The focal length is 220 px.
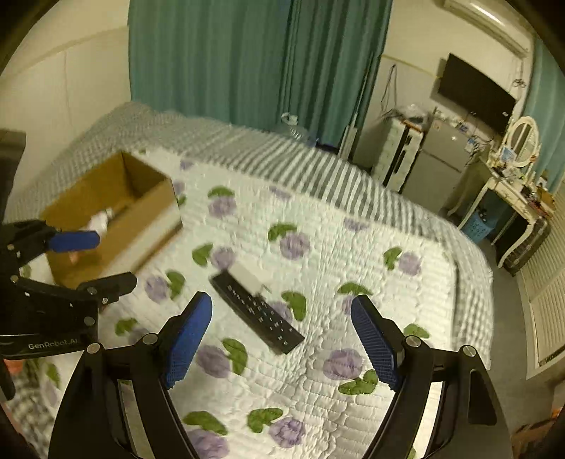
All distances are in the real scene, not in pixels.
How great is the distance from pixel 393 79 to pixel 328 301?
2011 millimetres

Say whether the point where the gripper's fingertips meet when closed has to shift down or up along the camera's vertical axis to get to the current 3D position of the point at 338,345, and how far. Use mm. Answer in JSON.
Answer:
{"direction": "down", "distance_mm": 97}

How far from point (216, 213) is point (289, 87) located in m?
2.118

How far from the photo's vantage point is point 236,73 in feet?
4.203

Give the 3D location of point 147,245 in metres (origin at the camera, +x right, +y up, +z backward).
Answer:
(-0.203, -0.013, -0.282)

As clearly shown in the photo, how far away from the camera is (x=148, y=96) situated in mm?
851

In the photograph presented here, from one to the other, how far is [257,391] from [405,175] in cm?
176.9

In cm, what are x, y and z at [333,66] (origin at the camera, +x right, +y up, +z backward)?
(47.8, 160.7, -154.6)

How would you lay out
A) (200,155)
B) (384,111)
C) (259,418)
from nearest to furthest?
(259,418) < (200,155) < (384,111)

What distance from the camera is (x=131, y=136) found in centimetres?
49.0

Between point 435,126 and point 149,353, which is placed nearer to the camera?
point 149,353

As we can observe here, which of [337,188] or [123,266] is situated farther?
[337,188]

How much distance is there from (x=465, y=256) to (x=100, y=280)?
56.2 cm

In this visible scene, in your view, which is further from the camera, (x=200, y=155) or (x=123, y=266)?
(x=200, y=155)

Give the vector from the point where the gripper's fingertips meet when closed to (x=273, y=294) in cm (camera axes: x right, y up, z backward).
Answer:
(-1.4, -4.5, -17.4)

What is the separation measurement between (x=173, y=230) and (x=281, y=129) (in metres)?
1.450

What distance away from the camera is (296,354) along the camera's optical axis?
0.247 metres

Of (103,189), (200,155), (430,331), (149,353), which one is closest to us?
(149,353)

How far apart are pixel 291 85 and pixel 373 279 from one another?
2.234 metres

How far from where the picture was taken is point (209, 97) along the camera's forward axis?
1225 mm

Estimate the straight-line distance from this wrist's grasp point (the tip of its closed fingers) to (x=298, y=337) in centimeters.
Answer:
15.8

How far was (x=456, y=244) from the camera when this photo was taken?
36.7 centimetres

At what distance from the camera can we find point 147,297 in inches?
10.47

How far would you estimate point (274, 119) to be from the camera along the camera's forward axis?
6.924 feet

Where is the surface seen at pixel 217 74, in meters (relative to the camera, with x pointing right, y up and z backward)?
(-0.447, 1.122, -1.147)

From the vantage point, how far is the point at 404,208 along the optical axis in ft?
1.409

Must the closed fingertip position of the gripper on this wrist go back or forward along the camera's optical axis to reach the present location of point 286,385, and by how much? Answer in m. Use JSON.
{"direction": "forward", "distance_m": 0.088}
